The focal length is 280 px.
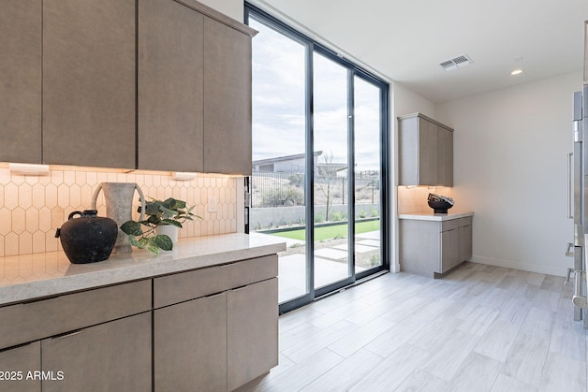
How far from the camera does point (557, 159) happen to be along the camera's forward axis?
13.7ft

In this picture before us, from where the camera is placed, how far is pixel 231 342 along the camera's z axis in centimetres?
166

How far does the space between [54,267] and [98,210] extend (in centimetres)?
52

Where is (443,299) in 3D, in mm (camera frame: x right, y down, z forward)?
(1767, 1226, 3246)

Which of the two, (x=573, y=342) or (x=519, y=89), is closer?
(x=573, y=342)

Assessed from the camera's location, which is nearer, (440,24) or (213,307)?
(213,307)

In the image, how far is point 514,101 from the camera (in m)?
4.54

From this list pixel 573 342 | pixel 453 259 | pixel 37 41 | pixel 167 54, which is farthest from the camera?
pixel 453 259

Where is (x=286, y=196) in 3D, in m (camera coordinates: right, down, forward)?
(-0.08, 0.01, 2.98)

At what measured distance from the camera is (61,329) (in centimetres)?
113

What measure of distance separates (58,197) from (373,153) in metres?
3.80

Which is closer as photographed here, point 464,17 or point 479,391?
point 479,391

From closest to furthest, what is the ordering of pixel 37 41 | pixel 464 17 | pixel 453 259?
pixel 37 41 → pixel 464 17 → pixel 453 259

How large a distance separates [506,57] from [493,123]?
151 cm

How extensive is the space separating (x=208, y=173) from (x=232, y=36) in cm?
103

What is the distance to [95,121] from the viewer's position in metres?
1.47

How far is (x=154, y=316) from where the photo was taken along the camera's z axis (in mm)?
1369

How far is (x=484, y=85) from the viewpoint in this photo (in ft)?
14.8

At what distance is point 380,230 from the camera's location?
440 centimetres

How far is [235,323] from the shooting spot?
168 cm

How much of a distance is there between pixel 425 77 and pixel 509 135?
1842 mm

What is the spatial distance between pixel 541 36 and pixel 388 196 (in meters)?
2.58

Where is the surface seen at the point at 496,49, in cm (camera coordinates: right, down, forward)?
(248, -180, 333)
